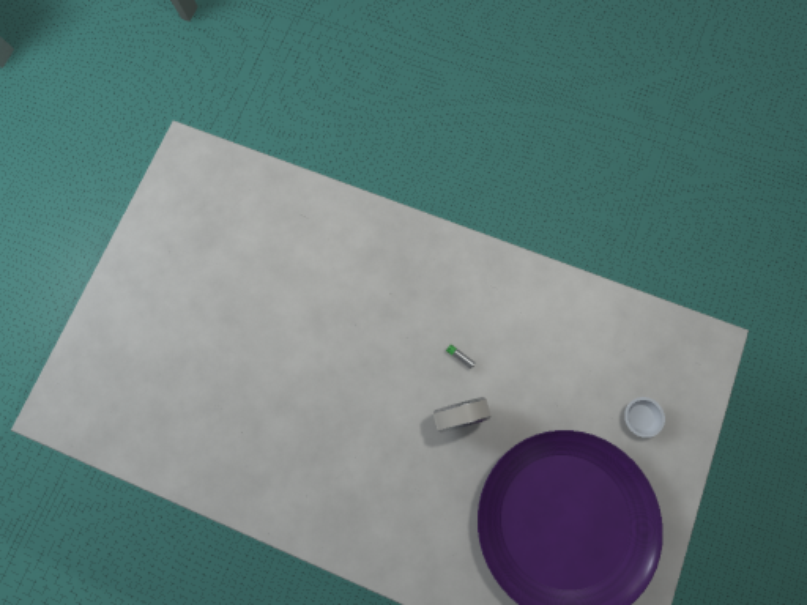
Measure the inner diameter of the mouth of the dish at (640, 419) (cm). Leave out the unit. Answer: 5.3
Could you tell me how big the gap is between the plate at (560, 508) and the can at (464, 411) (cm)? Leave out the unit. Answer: 5.5
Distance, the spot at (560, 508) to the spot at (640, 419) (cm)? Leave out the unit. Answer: 18.8
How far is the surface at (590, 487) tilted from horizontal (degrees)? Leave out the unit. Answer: 0
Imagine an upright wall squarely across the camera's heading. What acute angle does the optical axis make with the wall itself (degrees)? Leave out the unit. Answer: 12
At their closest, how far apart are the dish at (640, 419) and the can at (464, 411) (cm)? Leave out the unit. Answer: 21.1
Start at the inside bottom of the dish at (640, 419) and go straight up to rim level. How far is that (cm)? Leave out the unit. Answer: 1.3
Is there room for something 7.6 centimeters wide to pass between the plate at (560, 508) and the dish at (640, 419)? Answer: nope
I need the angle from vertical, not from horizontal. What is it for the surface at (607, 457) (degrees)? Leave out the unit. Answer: 57
